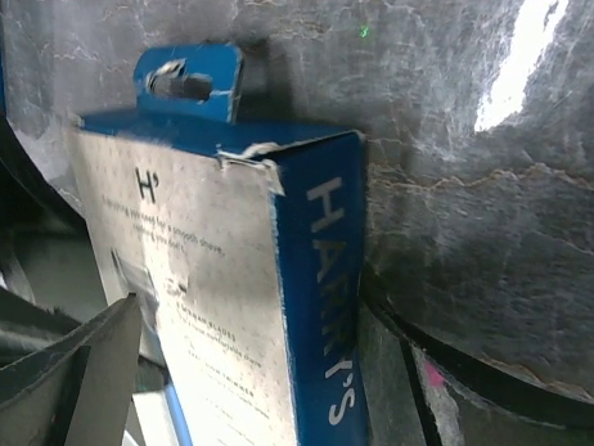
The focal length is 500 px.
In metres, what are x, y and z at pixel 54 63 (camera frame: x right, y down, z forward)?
(-0.121, -0.080, 0.243)

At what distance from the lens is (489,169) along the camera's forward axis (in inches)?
4.49

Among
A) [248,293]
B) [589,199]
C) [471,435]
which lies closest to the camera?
[471,435]

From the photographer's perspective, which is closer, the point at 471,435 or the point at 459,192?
the point at 471,435

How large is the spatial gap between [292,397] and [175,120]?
0.087 m

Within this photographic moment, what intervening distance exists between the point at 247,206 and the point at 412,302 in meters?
0.056

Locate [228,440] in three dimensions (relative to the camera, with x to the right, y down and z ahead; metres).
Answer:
(-0.024, 0.077, 0.173)

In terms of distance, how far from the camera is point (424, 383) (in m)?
0.092

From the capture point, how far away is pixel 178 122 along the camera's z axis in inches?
5.76

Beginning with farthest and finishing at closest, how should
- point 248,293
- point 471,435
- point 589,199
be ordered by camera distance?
point 248,293
point 589,199
point 471,435

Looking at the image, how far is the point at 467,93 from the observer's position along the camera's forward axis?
0.366 ft

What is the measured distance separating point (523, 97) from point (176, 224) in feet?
0.303

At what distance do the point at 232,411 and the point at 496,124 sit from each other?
0.384ft

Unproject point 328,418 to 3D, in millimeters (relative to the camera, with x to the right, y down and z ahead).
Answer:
(9, 57, 146)

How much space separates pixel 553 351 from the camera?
0.118 metres

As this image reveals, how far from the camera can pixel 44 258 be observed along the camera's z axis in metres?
0.212

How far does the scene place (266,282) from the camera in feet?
0.401

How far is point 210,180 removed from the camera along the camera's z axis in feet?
0.404

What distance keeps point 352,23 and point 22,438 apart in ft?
0.365

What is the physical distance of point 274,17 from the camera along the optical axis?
140 mm

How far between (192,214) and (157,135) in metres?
0.026

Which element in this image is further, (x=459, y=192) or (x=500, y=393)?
(x=459, y=192)

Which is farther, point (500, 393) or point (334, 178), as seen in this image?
point (334, 178)
